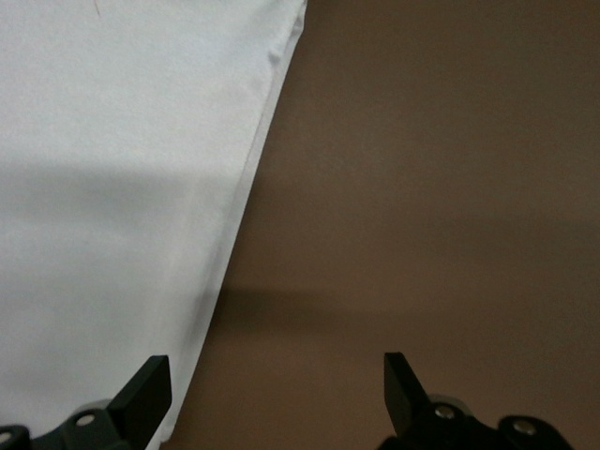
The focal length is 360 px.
Report fingertip-to-white cloth at column 138, row 103 range. [centimeters] Round it. Format: JSON
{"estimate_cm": 16}

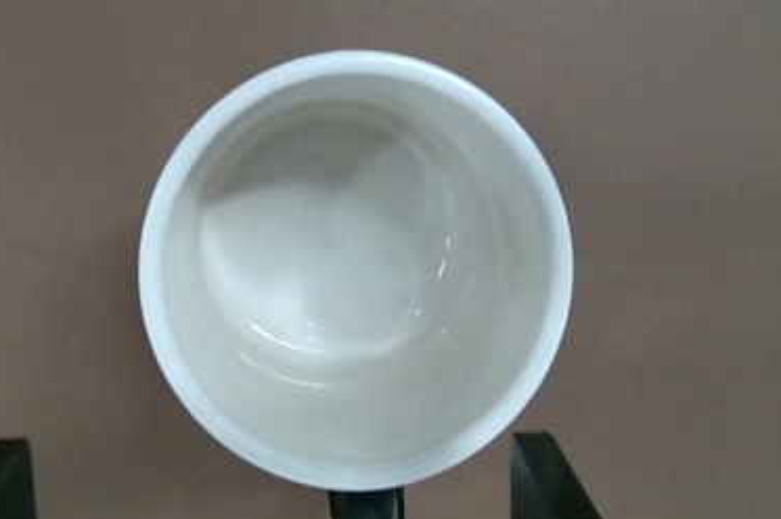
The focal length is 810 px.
Report fingertip-to-cup at column 354, row 247 range. [centimeters] Round it. Format: JSON
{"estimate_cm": 9}

